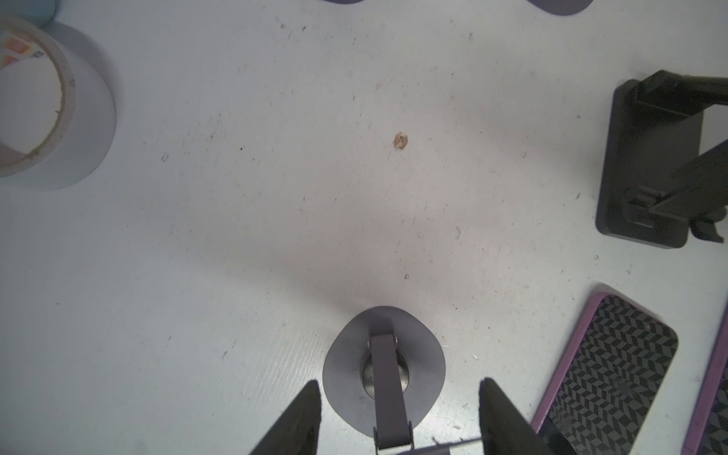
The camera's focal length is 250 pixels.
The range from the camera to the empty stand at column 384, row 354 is 0.160 metres.
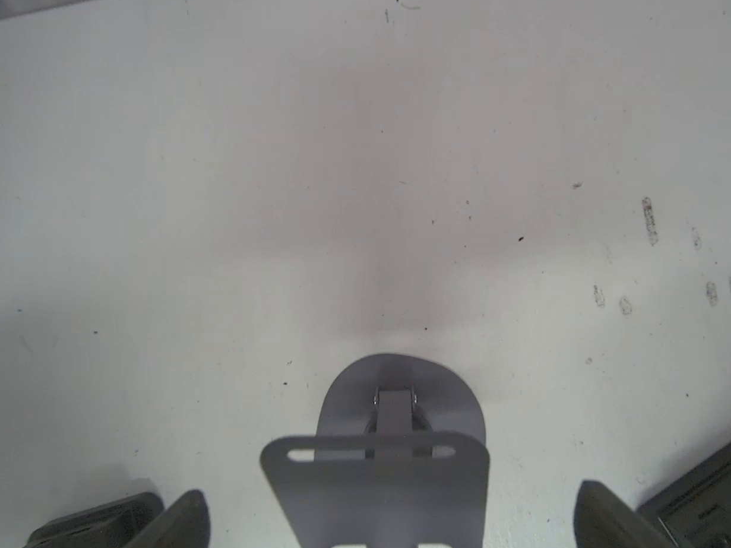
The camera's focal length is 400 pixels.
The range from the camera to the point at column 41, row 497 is 0.207 metres.
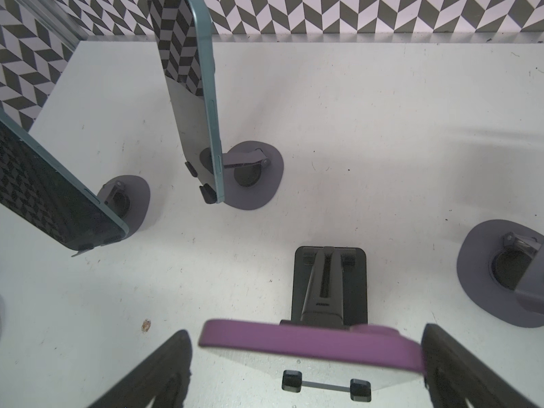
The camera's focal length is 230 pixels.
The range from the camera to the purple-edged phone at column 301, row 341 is 0.066 metres.
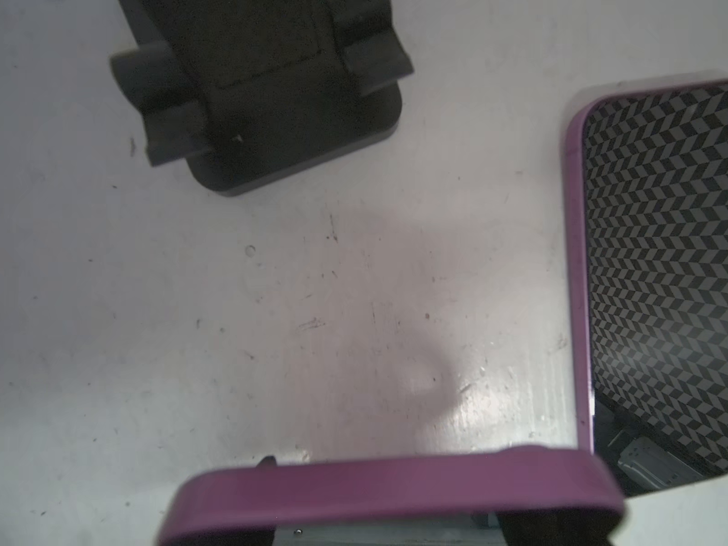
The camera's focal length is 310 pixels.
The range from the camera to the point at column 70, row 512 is 0.115 metres.
